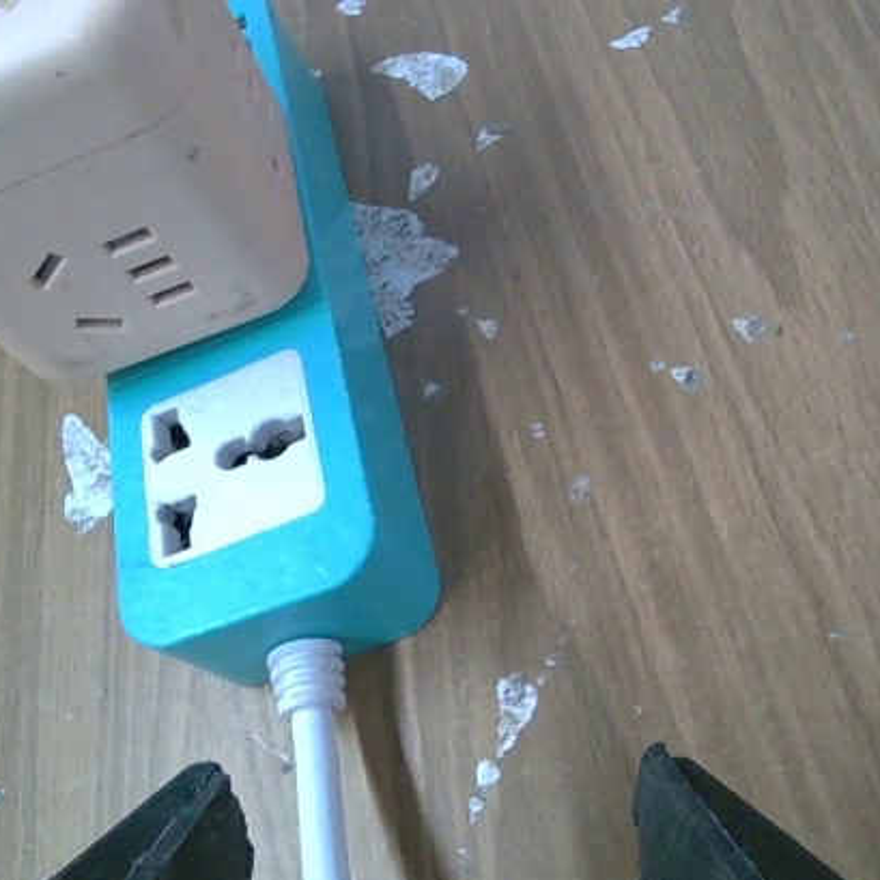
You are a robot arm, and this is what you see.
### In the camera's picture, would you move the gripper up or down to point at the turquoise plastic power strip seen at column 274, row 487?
up

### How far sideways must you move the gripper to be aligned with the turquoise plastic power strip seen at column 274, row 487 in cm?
left 2.8

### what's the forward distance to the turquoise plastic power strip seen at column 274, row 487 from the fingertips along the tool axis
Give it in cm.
5.9

